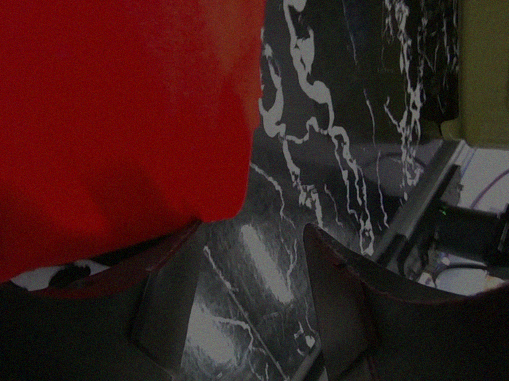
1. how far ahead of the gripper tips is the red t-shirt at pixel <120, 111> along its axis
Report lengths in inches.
0.5 inches.
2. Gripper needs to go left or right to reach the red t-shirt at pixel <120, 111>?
Left.
